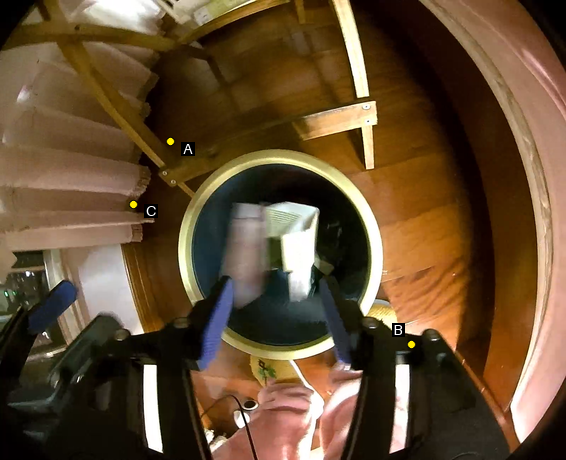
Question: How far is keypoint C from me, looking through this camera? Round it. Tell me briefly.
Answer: It's 21 inches away.

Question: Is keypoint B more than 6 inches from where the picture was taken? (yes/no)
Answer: No.

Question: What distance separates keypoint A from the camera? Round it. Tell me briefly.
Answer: 24 inches or so.

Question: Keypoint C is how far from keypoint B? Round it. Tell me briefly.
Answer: It comes to 26 inches.

